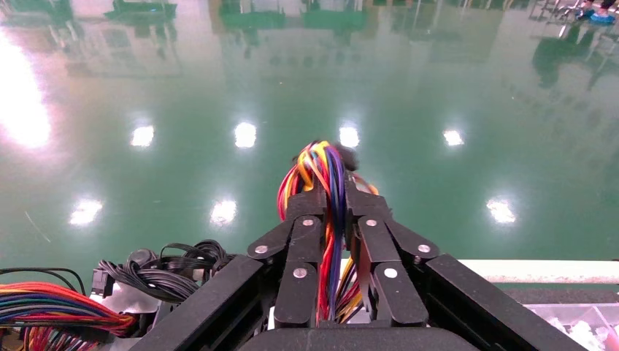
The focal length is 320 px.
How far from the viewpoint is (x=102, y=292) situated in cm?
26.3

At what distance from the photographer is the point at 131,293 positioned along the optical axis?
0.882 ft

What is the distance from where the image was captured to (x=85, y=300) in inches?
8.70

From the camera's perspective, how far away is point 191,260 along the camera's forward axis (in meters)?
0.351

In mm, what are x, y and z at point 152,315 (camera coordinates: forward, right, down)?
(264, -133, 114)

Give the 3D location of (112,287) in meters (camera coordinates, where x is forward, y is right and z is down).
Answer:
(0.269, -0.169, 0.092)

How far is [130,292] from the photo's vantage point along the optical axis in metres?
0.269

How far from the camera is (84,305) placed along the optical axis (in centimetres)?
21.7

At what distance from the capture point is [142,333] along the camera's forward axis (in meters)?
0.255

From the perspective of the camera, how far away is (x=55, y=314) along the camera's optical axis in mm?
199

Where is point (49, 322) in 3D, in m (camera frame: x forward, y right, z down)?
(0.197, -0.164, 0.090)

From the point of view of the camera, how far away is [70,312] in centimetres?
20.8
